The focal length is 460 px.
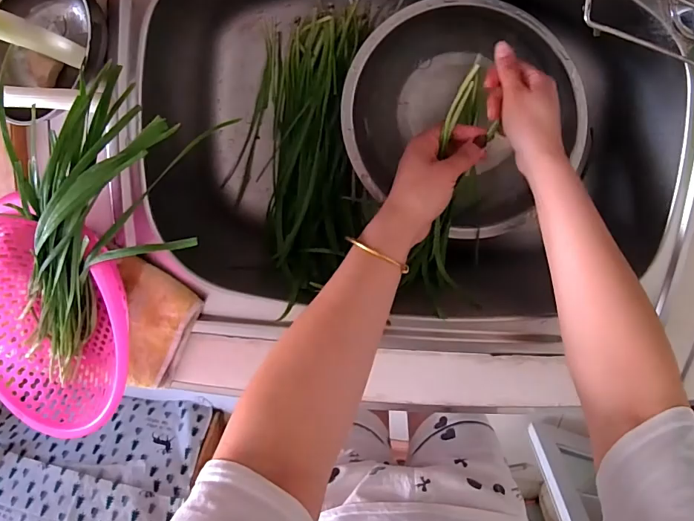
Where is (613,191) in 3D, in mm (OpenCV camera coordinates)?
(305, -82, 458)

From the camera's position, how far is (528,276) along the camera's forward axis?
1.588 ft

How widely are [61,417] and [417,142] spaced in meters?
0.456

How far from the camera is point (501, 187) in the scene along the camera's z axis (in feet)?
1.753

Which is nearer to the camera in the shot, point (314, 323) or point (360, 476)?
point (314, 323)

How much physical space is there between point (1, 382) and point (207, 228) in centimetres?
29.9

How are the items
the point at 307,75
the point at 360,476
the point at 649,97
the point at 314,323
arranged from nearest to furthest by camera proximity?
the point at 314,323 < the point at 649,97 < the point at 307,75 < the point at 360,476

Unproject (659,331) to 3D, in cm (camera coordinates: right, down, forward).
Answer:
(23.7, 5.2, 28.4)

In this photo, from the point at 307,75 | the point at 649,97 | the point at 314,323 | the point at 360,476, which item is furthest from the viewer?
the point at 360,476

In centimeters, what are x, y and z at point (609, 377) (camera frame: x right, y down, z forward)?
(19.4, 8.6, 29.1)

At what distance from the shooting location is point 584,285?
0.322 meters

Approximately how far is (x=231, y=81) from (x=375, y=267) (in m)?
0.299

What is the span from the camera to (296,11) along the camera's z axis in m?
0.470

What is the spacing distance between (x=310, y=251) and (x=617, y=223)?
0.352 m

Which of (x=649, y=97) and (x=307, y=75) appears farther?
(x=307, y=75)

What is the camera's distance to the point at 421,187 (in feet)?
1.261

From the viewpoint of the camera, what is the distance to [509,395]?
443 millimetres

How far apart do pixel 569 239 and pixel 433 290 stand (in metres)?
0.166

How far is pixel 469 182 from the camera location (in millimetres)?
510

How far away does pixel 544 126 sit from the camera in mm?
363

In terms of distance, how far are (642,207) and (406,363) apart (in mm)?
302

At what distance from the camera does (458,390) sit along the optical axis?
44.2 centimetres
